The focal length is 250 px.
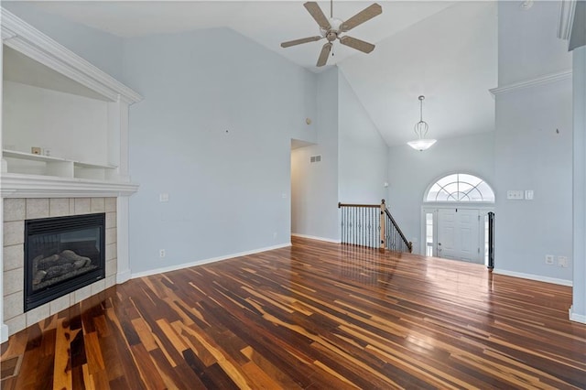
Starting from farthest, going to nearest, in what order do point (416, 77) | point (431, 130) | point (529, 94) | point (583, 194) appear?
point (431, 130)
point (416, 77)
point (529, 94)
point (583, 194)

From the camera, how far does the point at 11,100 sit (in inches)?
111

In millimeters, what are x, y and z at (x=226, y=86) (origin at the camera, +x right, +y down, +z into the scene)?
(-1273, -2081, 4805)

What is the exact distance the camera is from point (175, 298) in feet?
9.82

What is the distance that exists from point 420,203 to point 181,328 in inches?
307

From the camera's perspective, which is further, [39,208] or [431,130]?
[431,130]

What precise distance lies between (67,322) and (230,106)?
3.95m

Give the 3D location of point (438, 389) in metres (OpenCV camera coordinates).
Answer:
(0.92, 1.23, 1.59)

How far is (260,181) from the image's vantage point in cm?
542

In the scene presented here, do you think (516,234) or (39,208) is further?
(516,234)

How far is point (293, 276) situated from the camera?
12.5ft

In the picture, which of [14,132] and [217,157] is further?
[217,157]

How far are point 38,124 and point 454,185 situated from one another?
9230 mm

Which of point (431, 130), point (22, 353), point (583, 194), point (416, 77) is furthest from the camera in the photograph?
point (431, 130)

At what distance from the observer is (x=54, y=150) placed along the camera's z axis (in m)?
3.15

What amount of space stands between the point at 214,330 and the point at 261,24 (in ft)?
16.7

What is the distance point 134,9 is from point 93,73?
40.5 inches

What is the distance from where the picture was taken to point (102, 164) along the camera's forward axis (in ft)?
11.0

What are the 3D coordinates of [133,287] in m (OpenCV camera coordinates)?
(-2.13, 1.24, 3.33)

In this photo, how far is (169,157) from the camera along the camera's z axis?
4051 millimetres

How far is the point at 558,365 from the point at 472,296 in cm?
122

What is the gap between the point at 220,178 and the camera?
470 cm

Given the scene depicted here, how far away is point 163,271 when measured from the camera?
13.0ft
